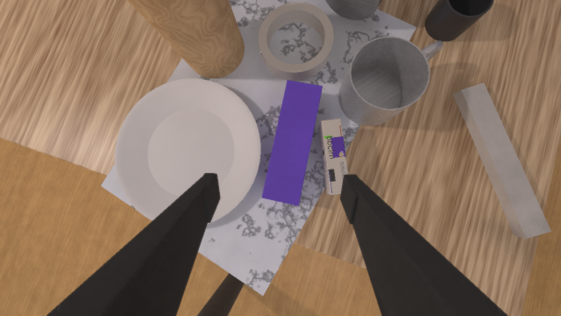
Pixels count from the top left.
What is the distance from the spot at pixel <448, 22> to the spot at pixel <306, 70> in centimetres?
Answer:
around 17.8 cm
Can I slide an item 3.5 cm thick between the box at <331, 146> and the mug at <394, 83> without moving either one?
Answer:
no
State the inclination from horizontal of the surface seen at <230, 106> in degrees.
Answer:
around 19°
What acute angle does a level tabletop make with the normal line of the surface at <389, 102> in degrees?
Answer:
around 90°
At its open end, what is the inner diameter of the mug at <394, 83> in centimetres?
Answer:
around 7.8 cm
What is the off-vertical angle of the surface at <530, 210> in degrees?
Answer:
around 90°
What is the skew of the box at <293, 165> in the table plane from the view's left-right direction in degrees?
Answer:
around 78°
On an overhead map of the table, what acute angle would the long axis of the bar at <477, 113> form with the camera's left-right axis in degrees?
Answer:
around 73°
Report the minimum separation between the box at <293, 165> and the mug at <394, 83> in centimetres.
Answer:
around 2.5 cm
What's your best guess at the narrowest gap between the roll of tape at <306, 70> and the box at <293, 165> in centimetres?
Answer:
around 1.6 cm
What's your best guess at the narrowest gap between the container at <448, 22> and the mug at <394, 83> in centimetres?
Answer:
around 3.8 cm
